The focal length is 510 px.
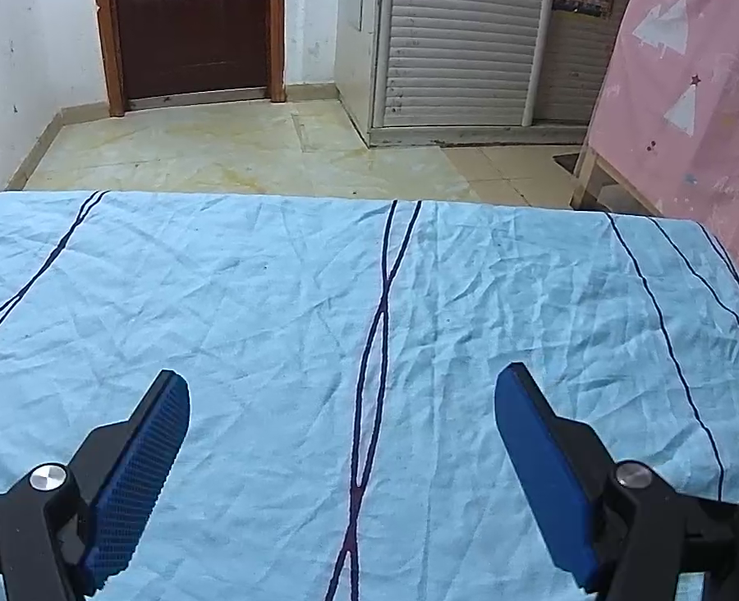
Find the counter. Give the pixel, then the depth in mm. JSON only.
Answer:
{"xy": [252, 312], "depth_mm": 248}

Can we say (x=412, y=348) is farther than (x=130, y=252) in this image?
No

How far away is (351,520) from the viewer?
0.173 metres

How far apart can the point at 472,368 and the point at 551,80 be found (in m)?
2.234

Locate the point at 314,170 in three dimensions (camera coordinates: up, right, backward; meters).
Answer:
(0.492, -0.206, -1.864)

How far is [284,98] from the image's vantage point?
2.370 m

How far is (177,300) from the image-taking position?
0.248m

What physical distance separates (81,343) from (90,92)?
245.0 centimetres

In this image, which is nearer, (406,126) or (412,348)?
(412,348)

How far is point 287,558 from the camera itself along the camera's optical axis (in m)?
0.159

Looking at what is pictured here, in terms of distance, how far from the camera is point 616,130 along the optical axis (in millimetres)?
1472

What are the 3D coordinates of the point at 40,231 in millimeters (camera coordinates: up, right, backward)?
(40, -214, -276)

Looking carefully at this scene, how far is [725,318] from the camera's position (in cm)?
26.6

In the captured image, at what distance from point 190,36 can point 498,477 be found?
2471 mm

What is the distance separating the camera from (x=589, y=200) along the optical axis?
5.771 feet

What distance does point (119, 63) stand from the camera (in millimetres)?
2030

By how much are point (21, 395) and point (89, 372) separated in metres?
0.037

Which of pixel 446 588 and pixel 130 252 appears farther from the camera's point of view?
pixel 130 252
